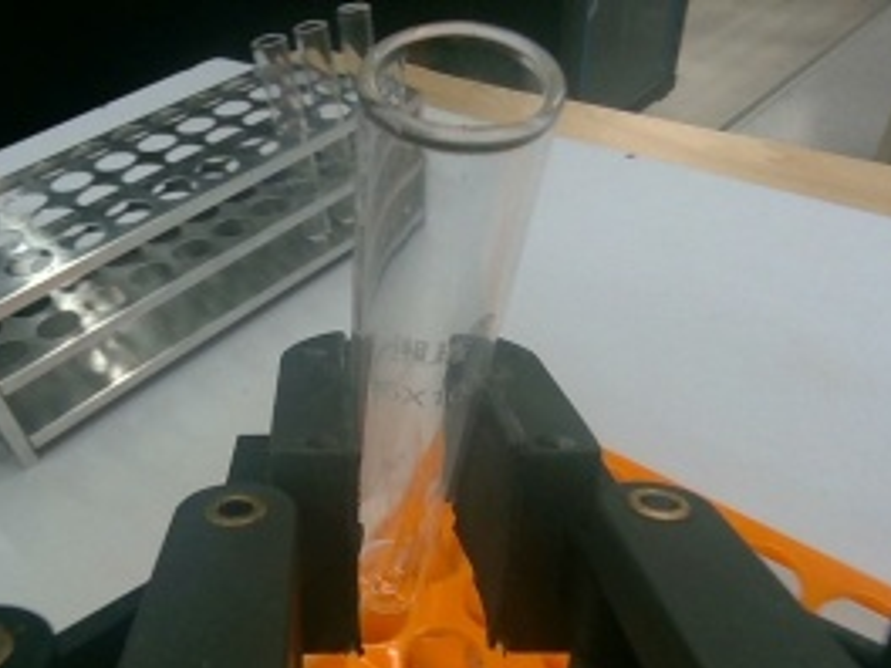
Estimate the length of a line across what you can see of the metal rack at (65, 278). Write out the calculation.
True size ≈ 11.3 cm
Edges: (82, 144), (208, 336)
Size in pixels = √((208 − 82)² + (336 − 144)²) = 230 px
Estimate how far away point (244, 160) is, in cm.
32.5
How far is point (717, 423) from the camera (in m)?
0.278
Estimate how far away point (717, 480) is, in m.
0.258
